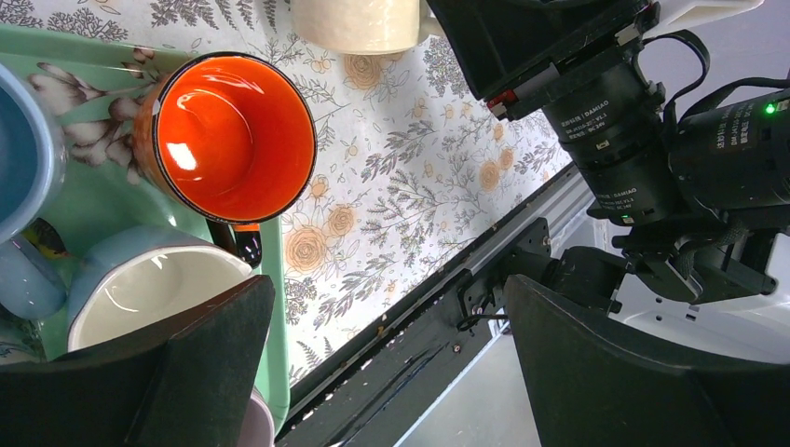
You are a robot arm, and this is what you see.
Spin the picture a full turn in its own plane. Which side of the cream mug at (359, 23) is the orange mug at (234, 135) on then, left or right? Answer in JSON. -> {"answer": "left"}
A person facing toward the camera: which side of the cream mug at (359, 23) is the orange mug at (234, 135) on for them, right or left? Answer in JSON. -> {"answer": "right"}
